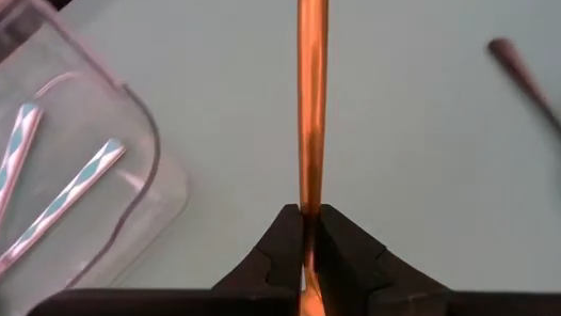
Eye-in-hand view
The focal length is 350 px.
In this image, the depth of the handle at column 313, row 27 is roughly 8.7 centimetres.
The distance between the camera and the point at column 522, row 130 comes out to 25.7 centimetres.
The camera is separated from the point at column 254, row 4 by 27.6 centimetres.
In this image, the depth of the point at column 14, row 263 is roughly 22.9 centimetres.
